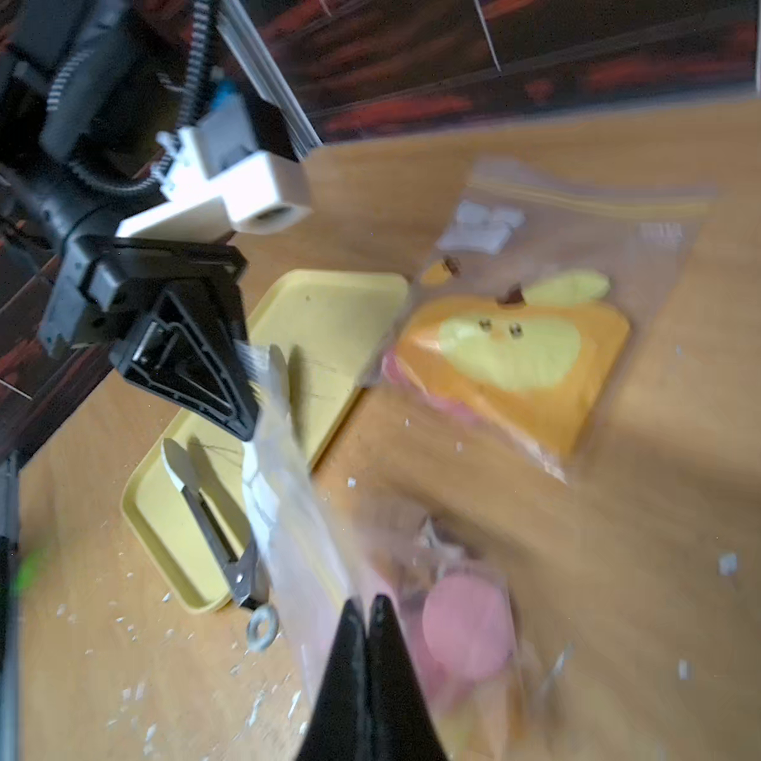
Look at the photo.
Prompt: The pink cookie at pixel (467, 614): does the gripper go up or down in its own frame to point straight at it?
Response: In the end effector's frame, the vertical direction toward the pink cookie at pixel (467, 614) is down.

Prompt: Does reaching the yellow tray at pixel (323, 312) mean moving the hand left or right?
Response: Going by the photo, left.

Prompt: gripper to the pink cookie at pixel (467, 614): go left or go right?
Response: I'd say right.

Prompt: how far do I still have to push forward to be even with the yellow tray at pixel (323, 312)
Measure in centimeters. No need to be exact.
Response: Approx. 36 centimeters.

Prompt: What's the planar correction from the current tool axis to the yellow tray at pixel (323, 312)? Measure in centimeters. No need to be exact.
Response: In the tool frame, pointing the fingers straight at the yellow tray at pixel (323, 312) calls for a shift of 4 centimeters to the left and 5 centimeters down.

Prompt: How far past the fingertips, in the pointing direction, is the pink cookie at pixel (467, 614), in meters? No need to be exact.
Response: The pink cookie at pixel (467, 614) is 0.08 meters ahead.

